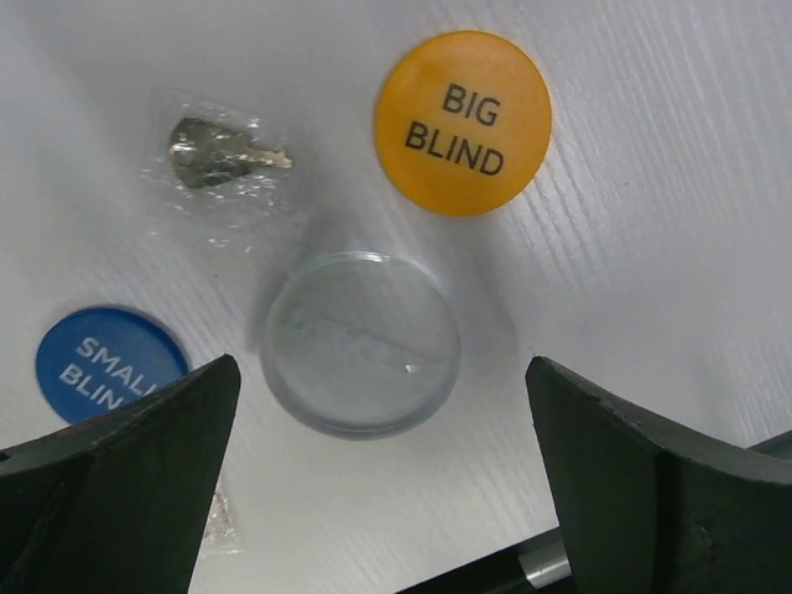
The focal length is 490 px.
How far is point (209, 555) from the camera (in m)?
0.188
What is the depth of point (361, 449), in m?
0.172
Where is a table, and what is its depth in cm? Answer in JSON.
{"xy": [644, 248], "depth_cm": 14.7}
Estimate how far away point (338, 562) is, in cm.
19.1
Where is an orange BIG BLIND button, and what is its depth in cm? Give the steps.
Pixel: (464, 121)
Opposite edges: (464, 31), (464, 215)
Span in the image = 215 - 31 = 184 px
Real span: about 4.8 cm
Distance = focal length * real span / span in the image = 490 * 4.8 / 184 = 12.8 cm
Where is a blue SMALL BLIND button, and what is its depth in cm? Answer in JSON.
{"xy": [109, 361], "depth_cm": 15.5}
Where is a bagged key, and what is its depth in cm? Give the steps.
Pixel: (224, 151)
Opposite edges: (143, 160), (309, 184)
Span in the image = sqrt((309 - 143)^2 + (184 - 160)^2) = 168 px
Real span: about 4.7 cm
Distance = focal length * real span / span in the image = 490 * 4.7 / 168 = 13.7 cm
